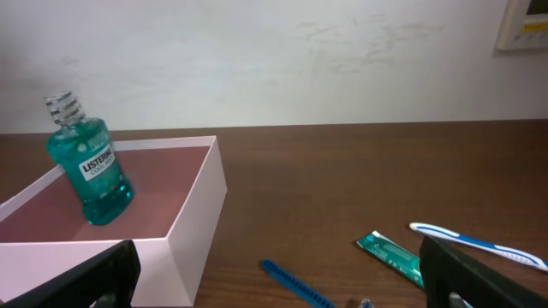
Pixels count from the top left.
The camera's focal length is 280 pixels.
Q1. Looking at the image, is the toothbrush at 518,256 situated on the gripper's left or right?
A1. It's right for the toothbrush at 518,256.

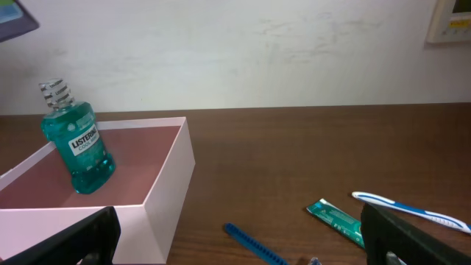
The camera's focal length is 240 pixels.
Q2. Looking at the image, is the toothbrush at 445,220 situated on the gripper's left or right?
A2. It's right for the toothbrush at 445,220.

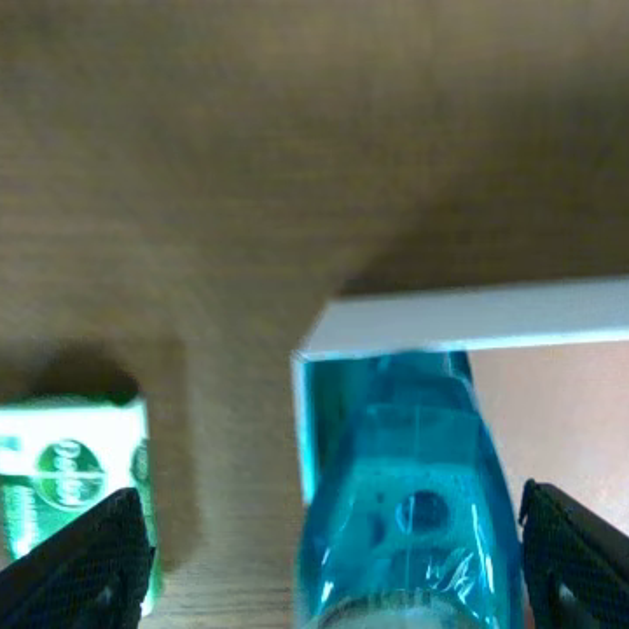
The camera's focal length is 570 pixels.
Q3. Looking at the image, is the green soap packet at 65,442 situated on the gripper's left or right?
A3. It's left for the green soap packet at 65,442.

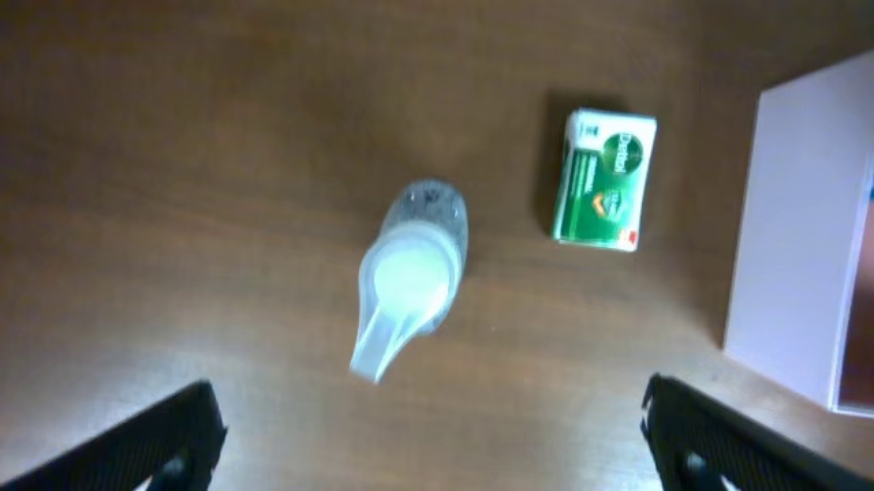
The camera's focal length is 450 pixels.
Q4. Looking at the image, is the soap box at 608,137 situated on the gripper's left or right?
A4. It's right for the soap box at 608,137.

